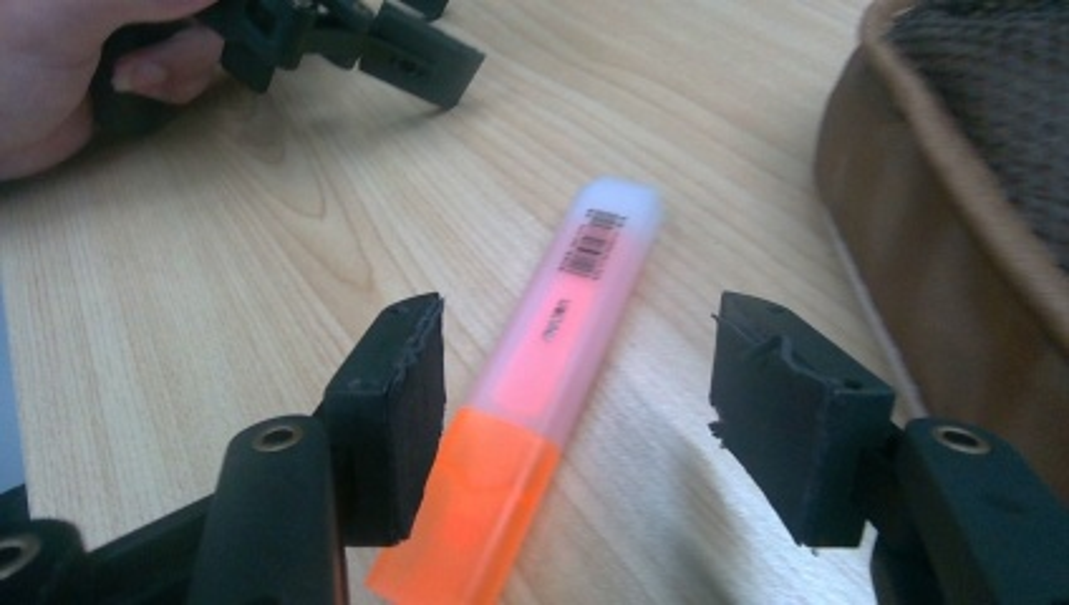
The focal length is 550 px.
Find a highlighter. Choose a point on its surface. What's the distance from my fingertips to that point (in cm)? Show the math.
Where the fingertips would meet: pixel (576, 333), depth ≈ 11.2 cm
Highlighter: pixel (505, 434), depth ≈ 12.0 cm
Ahead = object depth - fingertip depth = 12.0 - 11.2 = 0.8 cm
Right of the fingertips ≈ -1.5 cm
Down from the fingertips ≈ 2.3 cm
Total distance = √(ahead² + right² + down²) = √(0.8² + (-1.5)² + 2.3²) = 2.9 cm
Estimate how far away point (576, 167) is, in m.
0.182
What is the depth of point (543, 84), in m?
0.212
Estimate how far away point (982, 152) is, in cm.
11.0
